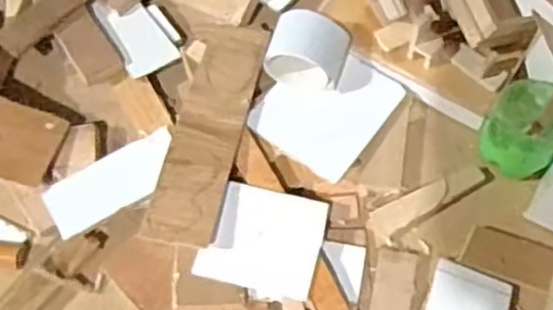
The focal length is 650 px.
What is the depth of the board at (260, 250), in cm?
46.7
